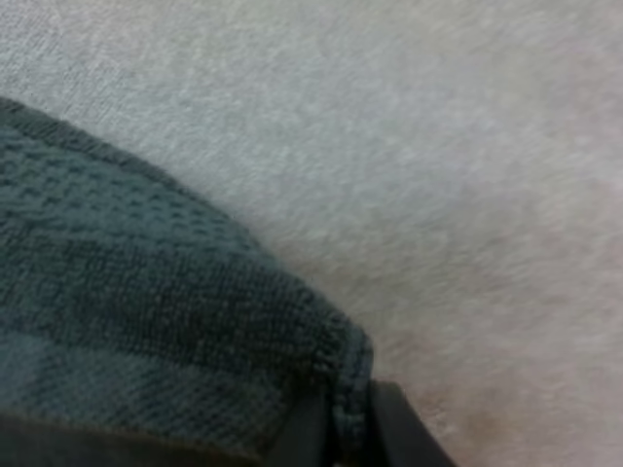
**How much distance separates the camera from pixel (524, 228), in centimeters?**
About 34.0 cm from the camera.

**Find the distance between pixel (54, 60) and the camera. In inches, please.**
Looks like 12.7 in.

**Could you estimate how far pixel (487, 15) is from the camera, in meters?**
Around 0.365 m.

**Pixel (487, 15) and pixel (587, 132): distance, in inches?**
It's about 3.7 in.

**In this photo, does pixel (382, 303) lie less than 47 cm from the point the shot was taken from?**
yes

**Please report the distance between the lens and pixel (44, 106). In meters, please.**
Close to 0.317 m.

